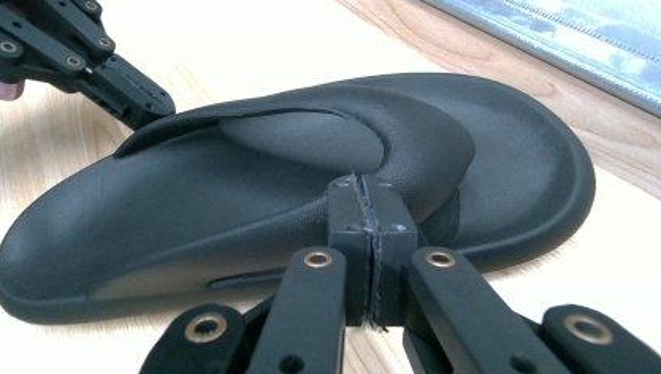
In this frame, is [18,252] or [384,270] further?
[18,252]

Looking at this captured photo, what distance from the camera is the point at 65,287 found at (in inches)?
6.06

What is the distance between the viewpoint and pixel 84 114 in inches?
10.30

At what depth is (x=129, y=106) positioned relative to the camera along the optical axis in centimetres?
18.0

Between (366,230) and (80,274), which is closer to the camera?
(366,230)

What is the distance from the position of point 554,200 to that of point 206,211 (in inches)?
5.58

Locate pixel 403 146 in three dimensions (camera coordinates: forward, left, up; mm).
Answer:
(126, -27, 15)

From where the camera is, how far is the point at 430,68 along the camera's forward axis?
209 millimetres

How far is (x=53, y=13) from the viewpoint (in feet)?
0.55

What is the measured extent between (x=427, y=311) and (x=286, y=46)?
0.758ft

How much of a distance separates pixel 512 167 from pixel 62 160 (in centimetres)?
28.3

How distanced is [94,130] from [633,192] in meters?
0.32

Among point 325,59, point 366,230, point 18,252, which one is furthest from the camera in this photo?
point 325,59

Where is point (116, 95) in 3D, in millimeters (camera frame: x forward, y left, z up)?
(178, 111, 47)

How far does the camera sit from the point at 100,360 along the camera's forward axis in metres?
0.16

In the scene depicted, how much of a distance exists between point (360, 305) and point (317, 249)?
1.8cm

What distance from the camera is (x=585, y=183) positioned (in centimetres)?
13.4

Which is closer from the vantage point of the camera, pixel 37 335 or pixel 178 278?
pixel 178 278

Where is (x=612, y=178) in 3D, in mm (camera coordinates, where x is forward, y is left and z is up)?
(153, -126, 4)

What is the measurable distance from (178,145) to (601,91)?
0.720 feet

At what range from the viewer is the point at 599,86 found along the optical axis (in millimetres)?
175

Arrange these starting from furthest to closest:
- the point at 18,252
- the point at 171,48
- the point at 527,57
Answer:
1. the point at 171,48
2. the point at 527,57
3. the point at 18,252

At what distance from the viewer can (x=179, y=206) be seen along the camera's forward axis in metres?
0.16
